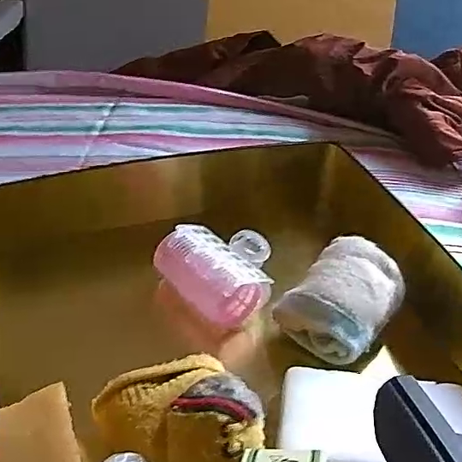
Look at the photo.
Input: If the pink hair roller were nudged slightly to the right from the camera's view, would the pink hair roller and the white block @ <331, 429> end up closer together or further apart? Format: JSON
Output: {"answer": "closer together"}
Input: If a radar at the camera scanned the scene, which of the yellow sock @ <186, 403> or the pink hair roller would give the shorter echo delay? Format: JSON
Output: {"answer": "the yellow sock"}
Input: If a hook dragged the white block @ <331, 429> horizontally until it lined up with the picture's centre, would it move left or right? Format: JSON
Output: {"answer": "left"}
